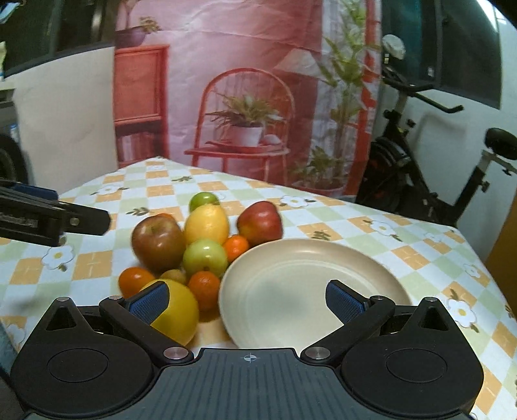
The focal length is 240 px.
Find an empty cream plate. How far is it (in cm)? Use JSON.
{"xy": [310, 290], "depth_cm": 24.6}
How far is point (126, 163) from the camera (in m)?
0.832
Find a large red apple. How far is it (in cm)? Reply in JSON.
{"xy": [158, 241], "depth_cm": 23.1}
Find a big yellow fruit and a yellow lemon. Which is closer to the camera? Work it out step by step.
Big yellow fruit: at (176, 310), depth ~ 16.4 cm
Yellow lemon: at (206, 224), depth ~ 26.9 cm
Compare the depths: 16.4 < 26.9
Closer to the camera: big yellow fruit
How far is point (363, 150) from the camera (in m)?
1.161
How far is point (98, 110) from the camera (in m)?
0.908
